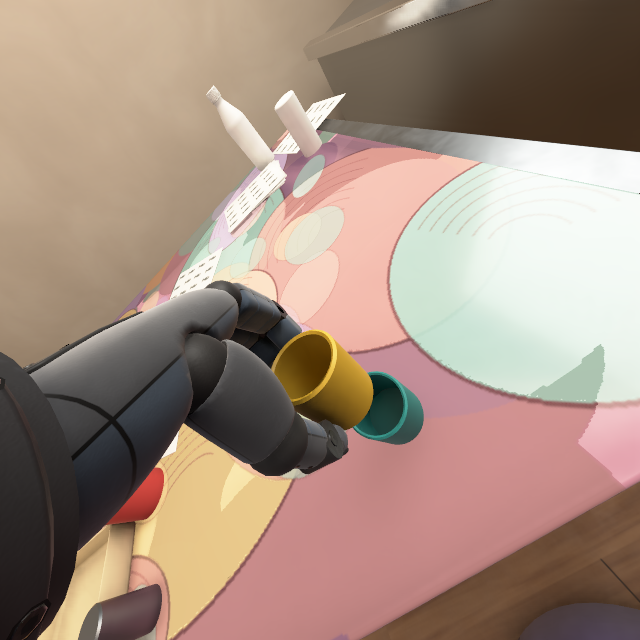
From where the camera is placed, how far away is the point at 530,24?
404 millimetres

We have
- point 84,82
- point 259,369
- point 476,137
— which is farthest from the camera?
point 84,82

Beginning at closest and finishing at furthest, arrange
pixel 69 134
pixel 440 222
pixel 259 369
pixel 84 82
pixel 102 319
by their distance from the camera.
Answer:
pixel 259 369 < pixel 440 222 < pixel 84 82 < pixel 69 134 < pixel 102 319

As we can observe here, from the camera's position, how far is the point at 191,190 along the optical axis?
1.21m

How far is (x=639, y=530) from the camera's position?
20.84 inches

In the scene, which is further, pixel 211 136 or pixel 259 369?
pixel 211 136

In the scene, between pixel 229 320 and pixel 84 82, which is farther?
pixel 84 82

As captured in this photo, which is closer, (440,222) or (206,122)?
(440,222)

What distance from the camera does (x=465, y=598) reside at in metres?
0.62

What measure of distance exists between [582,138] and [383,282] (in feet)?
1.74

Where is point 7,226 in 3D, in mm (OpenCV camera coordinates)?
(-1342, -401, 1034)

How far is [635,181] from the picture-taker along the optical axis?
0.710 ft

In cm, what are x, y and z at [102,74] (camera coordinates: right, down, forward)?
(-80.2, -90.6, 88.9)

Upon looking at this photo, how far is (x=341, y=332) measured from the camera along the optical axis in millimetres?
314

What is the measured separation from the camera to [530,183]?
0.854 feet

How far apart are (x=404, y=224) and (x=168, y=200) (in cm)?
130.8

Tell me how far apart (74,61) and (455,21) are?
123.3 centimetres

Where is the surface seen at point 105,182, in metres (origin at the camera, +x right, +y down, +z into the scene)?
(-0.952, -0.610, 1.069)

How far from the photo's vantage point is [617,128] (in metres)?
0.41

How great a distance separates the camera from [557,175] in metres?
0.26

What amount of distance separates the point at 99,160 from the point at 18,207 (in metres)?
0.39

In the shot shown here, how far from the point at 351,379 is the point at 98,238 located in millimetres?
1590

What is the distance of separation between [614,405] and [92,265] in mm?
1774
